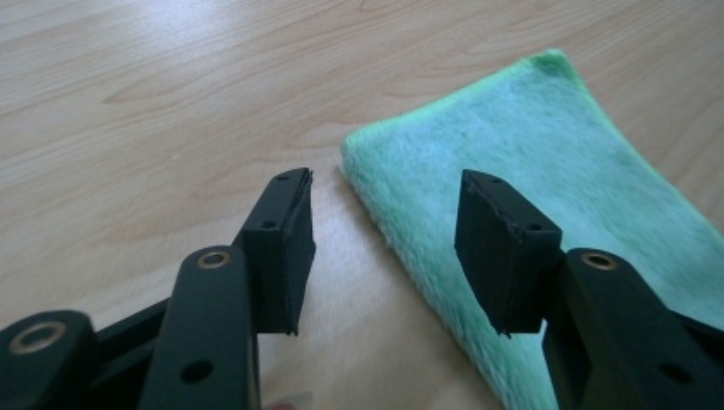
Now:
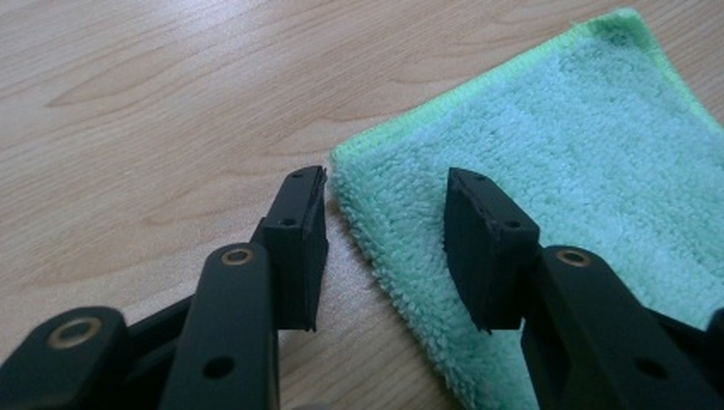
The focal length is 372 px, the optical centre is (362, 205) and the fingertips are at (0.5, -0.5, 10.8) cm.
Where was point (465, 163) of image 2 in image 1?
[443, 157]
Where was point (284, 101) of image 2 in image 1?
[300, 106]
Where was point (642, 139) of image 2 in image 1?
[570, 143]
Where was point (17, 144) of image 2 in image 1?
[80, 131]
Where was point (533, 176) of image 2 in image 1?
[493, 168]
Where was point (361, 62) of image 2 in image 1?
[360, 78]
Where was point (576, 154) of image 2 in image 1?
[524, 153]
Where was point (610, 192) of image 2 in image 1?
[549, 182]
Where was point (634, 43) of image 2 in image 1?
[562, 74]
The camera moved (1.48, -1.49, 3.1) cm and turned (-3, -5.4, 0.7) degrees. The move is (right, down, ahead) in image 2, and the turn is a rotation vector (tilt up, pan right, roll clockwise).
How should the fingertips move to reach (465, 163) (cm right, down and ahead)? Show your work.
Match in image 1: (443, 157)
Lens distortion: small
Without the rotation = (443, 157) rotated by (3, 5.4, -0.7) degrees = (481, 134)
Shift in y = 134 − 163 = -29 px
Pixels from centre = 134 − 205 = -71 px
Depth = (focal length × move down − pixels from centre × move ahead) ÷ shift = (372 × (-1.49) − (-71) × 3.1) ÷ (-29) = (-554.28 − (-220.1)) ÷ (-29) = -334.18 ÷ (-29) = 11.5 cm
Right of the camera = (x − centre x) × depth ÷ focal length = (465 − 362) × 11.5 ÷ 372 = 3.2 cm
Down from the camera = (y − centre y) × depth ÷ focal length = (163 − 205) × 11.5 ÷ 372 = -1.3 cm
From the fingertips = (right, down, depth) − fingertips = (3.2, -1.3, 11.5) − (0.5, -0.5, 10.8) = (2.7, -0.8, 0.7) cm
Between the fingers? maybe
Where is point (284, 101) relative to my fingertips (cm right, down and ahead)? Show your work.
Match in image 1: (300, 106)
Lens distortion: small
Without the rotation = (300, 106) rotated by (3, 5.4, -0.7) degrees = (334, 87)
Shift in x = 334 − 284 = 50 px
Pixels from centre = 334 − 362 = -28 px
Depth = (focal length × move right − pixels from centre × move ahead) ÷ shift = (372 × 1.48 − (-28) × 3.1) ÷ 50 = (550.56 − (-86.8)) ÷ 50 = 637.36 ÷ 50 = 12.7 cm
Right of the camera = (x − centre x) × depth ÷ focal length = (284 − 362) × 12.7 ÷ 372 = -2.7 cm
Down from the camera = (y − centre y) × depth ÷ focal length = (101 − 205) × 12.7 ÷ 372 = -3.6 cm
From the fingertips = (right, down, depth) − fingertips = (-2.7, -3.6, 12.7) − (0.5, -0.5, 10.8) = (-3.2, -3.1, 1.9) cm
Between the fingers? no
